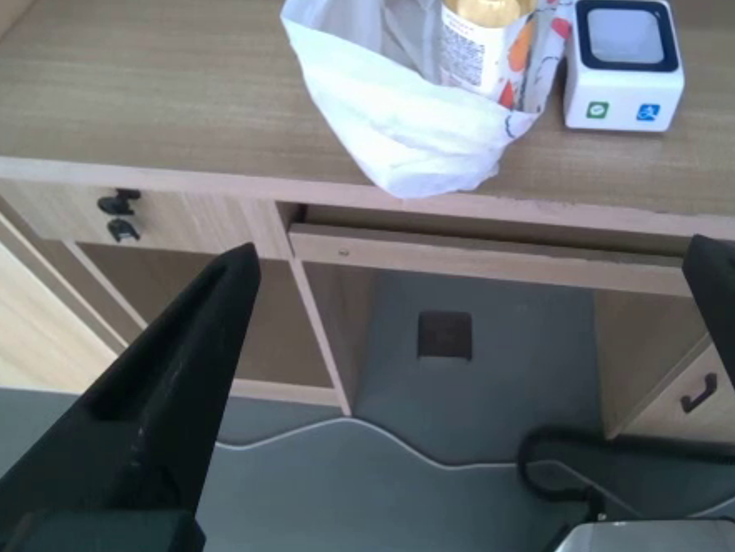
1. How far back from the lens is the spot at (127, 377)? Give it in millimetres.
Approximately 92 mm
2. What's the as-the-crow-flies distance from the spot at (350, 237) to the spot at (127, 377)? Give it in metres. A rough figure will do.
Approximately 0.47 m
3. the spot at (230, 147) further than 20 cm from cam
Yes
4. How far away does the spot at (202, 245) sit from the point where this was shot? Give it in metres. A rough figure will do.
Approximately 0.60 m
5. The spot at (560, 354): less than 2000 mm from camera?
Yes
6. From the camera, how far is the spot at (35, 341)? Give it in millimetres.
Approximately 883 mm
